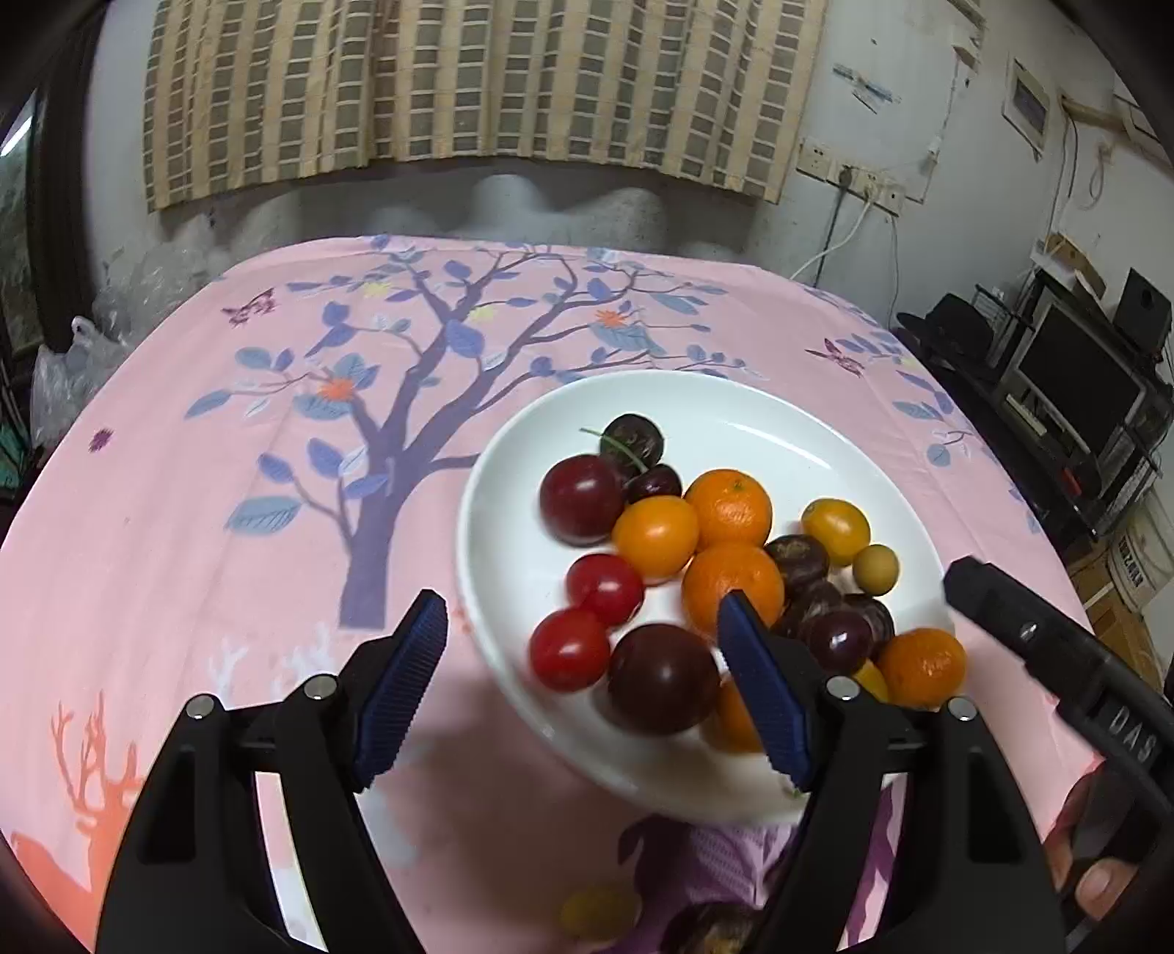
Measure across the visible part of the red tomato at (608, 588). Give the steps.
Real size ≈ 3.0 cm
Opposite edges: (572, 565), (638, 608)
Apparent size = √((638 - 572)² + (608 - 565)²) = 79 px
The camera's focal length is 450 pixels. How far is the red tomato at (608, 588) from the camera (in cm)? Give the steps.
Distance = focal length · real size / apparent size = 450 · 3.0 / 79 = 17.1 cm
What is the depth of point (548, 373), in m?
0.311
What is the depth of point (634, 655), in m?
0.138
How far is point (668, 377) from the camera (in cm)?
27.6
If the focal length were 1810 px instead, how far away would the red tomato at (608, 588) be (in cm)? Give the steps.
Distance = focal length · real size / apparent size = 1810 · 3.0 / 79 = 68.7 cm
